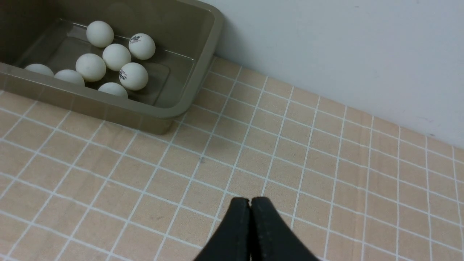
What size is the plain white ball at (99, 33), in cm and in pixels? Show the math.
True size ≈ 3.9 cm
Edges: (94, 45), (105, 22)
Size in the image = sqrt((105 - 94)^2 + (45 - 22)^2) = 25 px
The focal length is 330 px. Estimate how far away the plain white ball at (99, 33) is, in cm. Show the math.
Distance = focal length * true size / size in the image = 330 * 3.9 / 25 = 51.5 cm
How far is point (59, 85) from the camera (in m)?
0.367
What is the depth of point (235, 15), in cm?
50.1
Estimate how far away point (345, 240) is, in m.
0.426
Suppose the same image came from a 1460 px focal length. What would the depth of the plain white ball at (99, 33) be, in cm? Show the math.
Distance = focal length * true size / size in the image = 1460 * 3.9 / 25 = 227.8 cm
